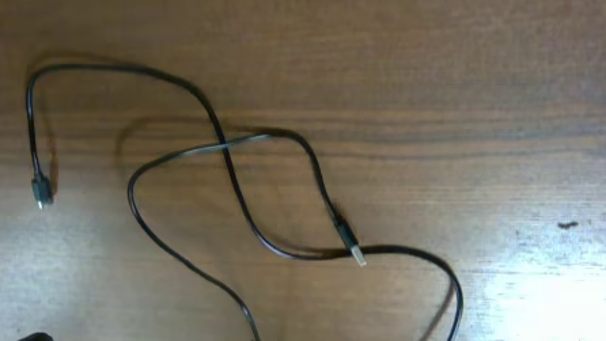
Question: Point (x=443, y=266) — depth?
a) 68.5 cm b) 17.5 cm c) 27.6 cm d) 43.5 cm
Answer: c

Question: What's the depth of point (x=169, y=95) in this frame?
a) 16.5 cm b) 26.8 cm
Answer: b

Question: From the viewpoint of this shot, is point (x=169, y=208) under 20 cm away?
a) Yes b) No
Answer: b

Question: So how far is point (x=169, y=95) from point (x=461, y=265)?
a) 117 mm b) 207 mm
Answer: b

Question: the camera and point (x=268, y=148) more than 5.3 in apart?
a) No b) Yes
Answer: b

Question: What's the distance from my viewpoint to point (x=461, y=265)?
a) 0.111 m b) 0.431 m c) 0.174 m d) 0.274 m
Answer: d

